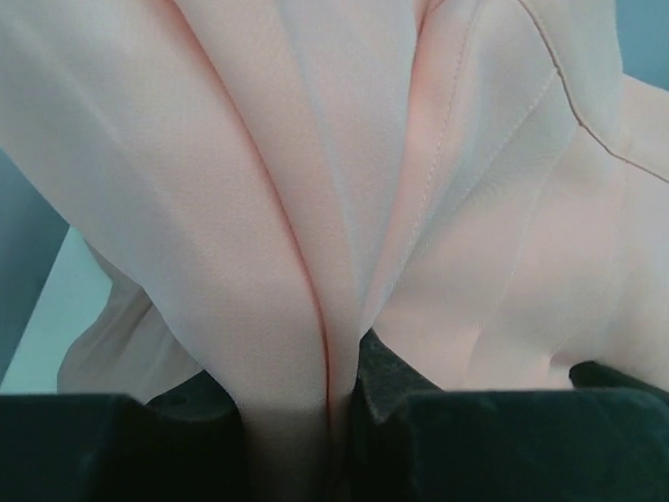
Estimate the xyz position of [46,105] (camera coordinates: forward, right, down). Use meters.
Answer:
(0.097, -0.062, -0.031)

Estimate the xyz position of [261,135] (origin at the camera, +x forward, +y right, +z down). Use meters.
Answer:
(0.089, -0.014, -0.023)

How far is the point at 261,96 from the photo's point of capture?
0.09 metres

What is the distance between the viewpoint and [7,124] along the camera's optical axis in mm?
97

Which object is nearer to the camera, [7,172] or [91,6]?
[91,6]

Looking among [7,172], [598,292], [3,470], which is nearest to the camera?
[3,470]

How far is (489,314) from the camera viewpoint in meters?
0.19

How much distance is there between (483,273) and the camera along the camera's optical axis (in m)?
0.19

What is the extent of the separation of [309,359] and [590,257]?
169mm

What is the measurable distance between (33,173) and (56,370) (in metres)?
0.23

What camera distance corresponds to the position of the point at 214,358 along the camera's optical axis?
0.262ft

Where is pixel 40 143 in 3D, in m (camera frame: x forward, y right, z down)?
(0.099, -0.065, -0.024)

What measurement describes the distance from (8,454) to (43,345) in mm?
310

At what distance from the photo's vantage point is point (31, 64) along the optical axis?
0.10m

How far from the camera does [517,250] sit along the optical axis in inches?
7.62

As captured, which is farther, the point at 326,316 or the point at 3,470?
the point at 326,316

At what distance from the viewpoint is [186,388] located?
77 millimetres

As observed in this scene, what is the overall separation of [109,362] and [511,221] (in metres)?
0.23

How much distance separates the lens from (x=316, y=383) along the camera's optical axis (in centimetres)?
8.3

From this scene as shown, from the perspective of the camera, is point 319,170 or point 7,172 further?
point 7,172

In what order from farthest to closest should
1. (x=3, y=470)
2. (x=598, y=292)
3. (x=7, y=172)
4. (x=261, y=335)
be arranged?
(x=7, y=172)
(x=598, y=292)
(x=261, y=335)
(x=3, y=470)

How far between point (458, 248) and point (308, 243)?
0.11m

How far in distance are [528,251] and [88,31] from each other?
17.7 centimetres
